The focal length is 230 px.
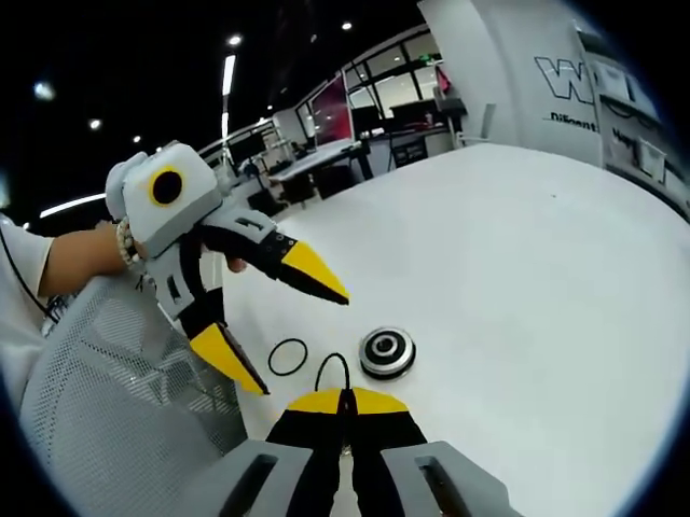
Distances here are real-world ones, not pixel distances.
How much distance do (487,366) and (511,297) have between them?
2.92 inches

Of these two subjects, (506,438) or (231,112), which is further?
(231,112)

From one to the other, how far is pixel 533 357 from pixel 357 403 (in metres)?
0.141

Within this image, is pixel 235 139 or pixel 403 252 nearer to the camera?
pixel 403 252

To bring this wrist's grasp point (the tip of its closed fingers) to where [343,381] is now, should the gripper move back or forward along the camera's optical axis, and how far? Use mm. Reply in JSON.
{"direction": "forward", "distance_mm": 43}

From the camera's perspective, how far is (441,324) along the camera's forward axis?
0.590 feet

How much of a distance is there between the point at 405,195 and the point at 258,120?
15.341 feet

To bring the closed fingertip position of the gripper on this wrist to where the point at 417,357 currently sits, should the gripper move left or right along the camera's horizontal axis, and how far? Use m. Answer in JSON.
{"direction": "right", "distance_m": 0.050}

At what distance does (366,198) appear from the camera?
0.477m

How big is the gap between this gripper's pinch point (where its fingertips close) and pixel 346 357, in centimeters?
6.2

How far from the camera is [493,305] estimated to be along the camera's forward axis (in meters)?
0.173

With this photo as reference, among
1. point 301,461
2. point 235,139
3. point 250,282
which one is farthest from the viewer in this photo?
point 235,139

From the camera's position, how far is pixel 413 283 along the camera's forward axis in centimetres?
22.9

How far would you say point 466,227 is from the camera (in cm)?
27.4

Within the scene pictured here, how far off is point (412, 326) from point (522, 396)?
0.112 metres

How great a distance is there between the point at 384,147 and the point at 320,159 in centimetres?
133.1

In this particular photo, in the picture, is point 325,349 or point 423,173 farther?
point 423,173

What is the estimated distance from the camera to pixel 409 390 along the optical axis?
0.480 ft

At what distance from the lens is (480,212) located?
11.48 inches

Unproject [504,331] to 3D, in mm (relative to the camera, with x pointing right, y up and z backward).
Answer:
(126, -47, -151)

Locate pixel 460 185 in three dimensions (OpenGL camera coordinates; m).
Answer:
(0.222, 0.173, -0.390)

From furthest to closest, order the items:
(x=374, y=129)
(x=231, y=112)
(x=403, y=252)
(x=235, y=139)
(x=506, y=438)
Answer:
(x=235, y=139), (x=231, y=112), (x=374, y=129), (x=403, y=252), (x=506, y=438)

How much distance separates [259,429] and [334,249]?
25.7cm

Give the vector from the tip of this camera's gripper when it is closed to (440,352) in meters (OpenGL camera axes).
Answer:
(0.068, 0.000, -0.035)

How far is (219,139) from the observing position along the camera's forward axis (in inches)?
135.68

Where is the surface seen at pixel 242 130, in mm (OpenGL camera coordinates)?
(-2115, 2838, -3546)

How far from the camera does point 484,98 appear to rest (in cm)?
118.5
